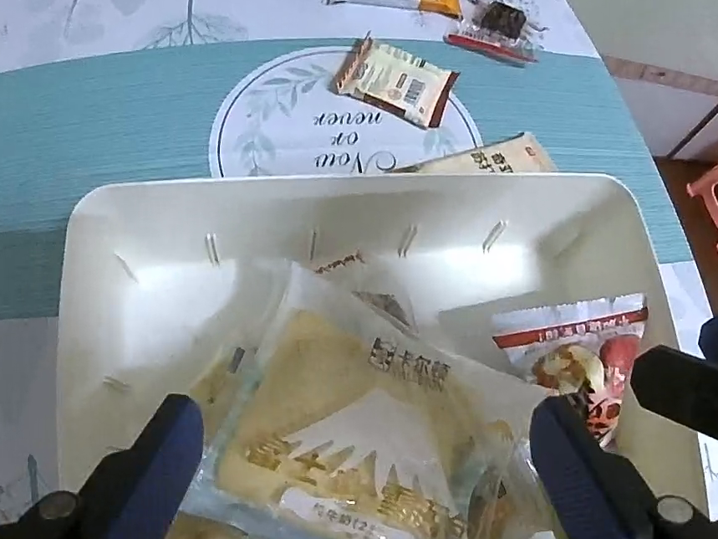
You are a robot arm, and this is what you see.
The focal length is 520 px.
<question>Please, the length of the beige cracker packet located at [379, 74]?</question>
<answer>8.7 centimeters</answer>
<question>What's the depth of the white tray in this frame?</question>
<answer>29.9 centimeters</answer>
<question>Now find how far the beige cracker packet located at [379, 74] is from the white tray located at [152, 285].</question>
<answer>23.1 centimeters</answer>
